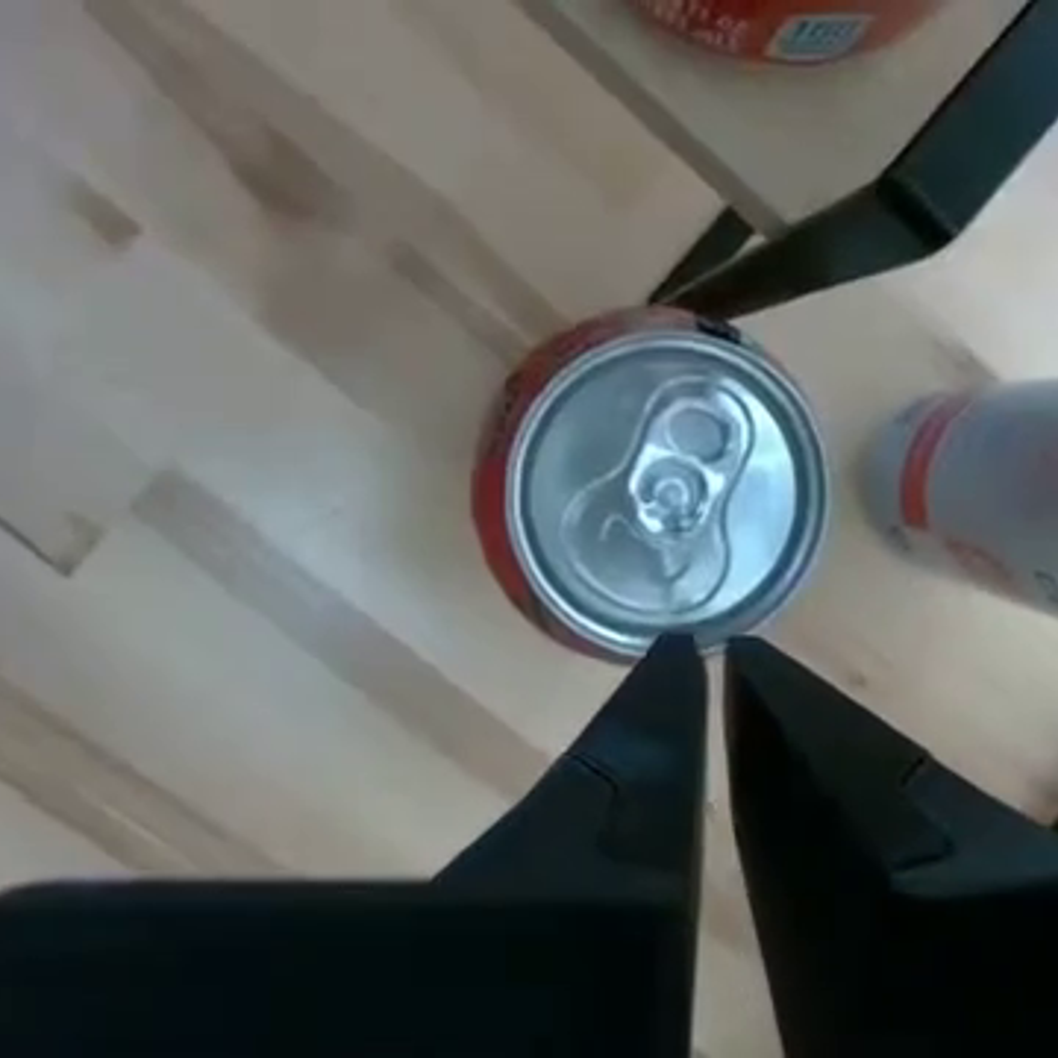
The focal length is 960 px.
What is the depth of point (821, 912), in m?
0.070
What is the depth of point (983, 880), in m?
0.057
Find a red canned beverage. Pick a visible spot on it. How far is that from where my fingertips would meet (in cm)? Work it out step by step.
Where the fingertips would meet: at (733, 682), depth ≈ 10.9 cm
Red canned beverage: at (650, 486), depth ≈ 15.7 cm
Forward = object depth − fingertip depth = 15.7 − 10.9 = 4.8 cm
Right of the fingertips ≈ -0.9 cm
Down from the fingertips ≈ -2.4 cm
Distance = √(forward² + right² + down²) = √(4.8² + (-0.9)² + (-2.4)²) = 5.4 cm
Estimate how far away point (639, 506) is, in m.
0.156
